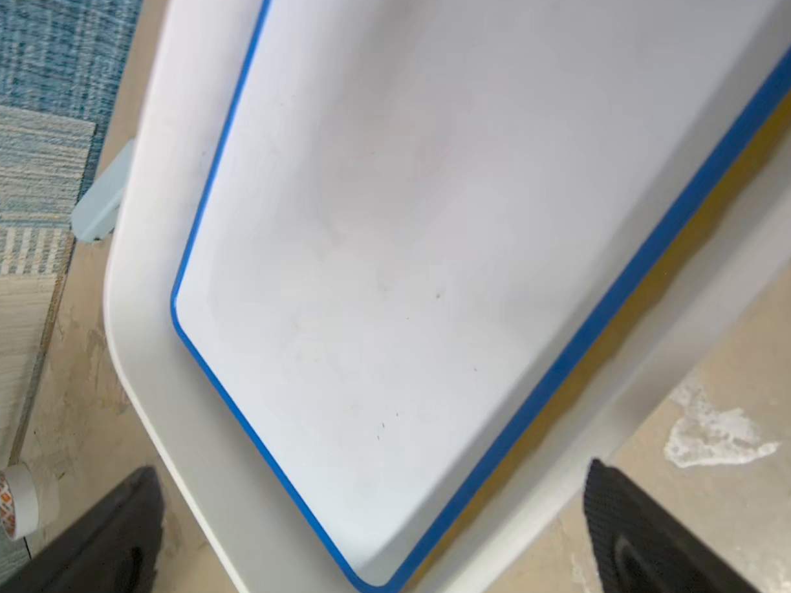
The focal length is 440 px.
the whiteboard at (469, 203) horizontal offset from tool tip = right 3.7 centimetres
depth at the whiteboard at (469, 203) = 18.4 centimetres
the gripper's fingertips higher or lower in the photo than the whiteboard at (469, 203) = lower
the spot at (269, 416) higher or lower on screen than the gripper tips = higher
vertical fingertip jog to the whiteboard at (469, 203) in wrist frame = up 2.2 centimetres
